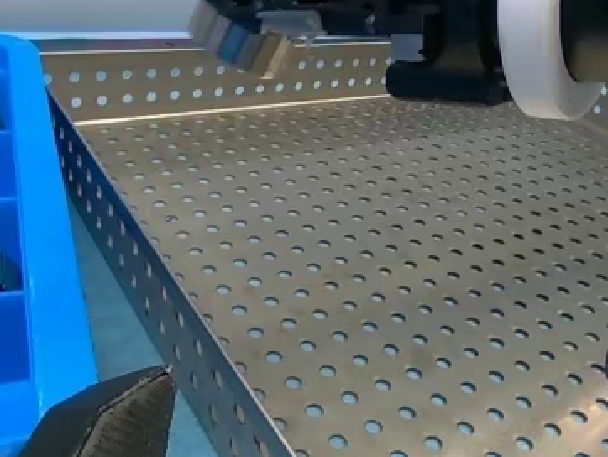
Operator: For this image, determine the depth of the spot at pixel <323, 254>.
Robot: 13 inches
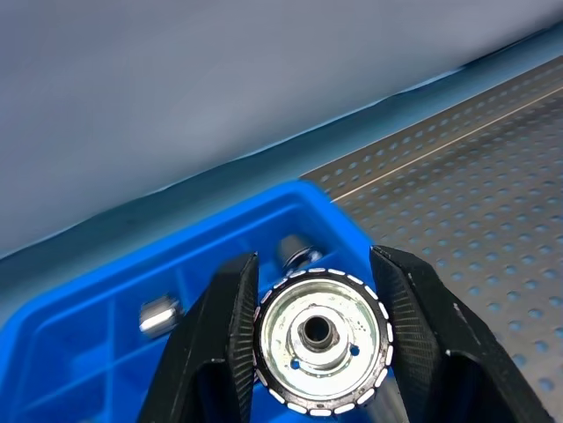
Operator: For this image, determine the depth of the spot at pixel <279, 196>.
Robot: 10 inches
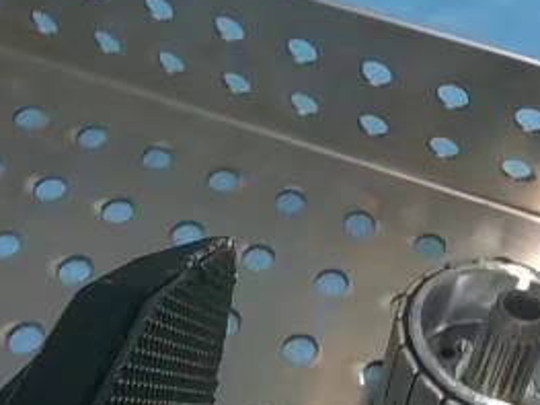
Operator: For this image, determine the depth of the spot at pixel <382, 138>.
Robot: 6 inches
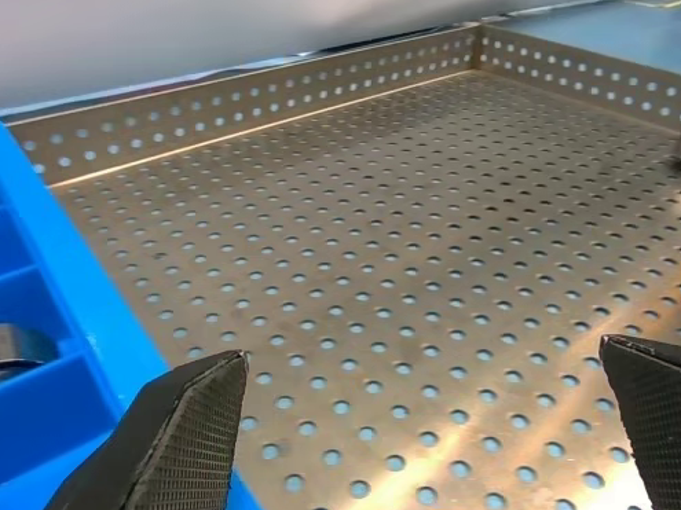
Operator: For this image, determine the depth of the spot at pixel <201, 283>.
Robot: 11 inches
